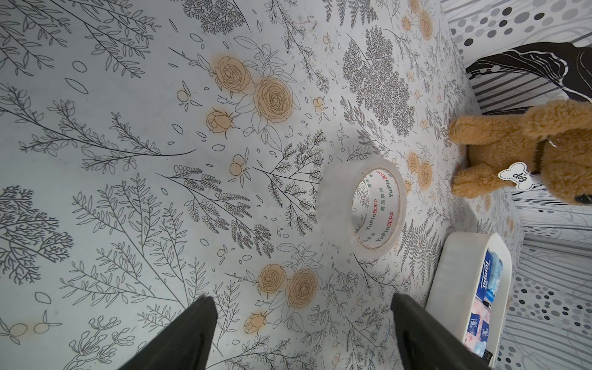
Operator: The tape roll at pixel (385, 188), relative to the gripper: left side or right side?
Robot: From the hand's current position, the tape roll at pixel (385, 188) is to the right.
Operator: left or right of the jaws: the brown plush dog at pixel (541, 131)
Robot: Aligning the TCP with the brown plush dog at pixel (541, 131) requires a shift to the right.
Operator: At what distance from the camera does the brown plush dog at pixel (541, 131) appear?
Robot: The distance from the camera to the brown plush dog at pixel (541, 131) is 27.2 centimeters.
Operator: sideways move needed to align with the white storage box at pixel (453, 292)?
Robot: Lining my fingers up with the white storage box at pixel (453, 292) takes a sideways move of 24.6 centimeters to the right.
Operator: If the hand keeps moving straight where it points, how far until the fingertips are level with the tape roll at pixel (385, 188)?
Robot: The approach-axis offset between the TCP and the tape roll at pixel (385, 188) is 15.7 centimeters.
Operator: For the hand to aim right at the brown plush dog at pixel (541, 131), up or down according to its camera?
Robot: To be aimed dead at the brown plush dog at pixel (541, 131), I should move in my camera view up.
Operator: How far must I push the gripper forward so the fingertips line up with the white storage box at pixel (453, 292)?
Robot: The axial distance from the jaws to the white storage box at pixel (453, 292) is 16.4 centimeters.
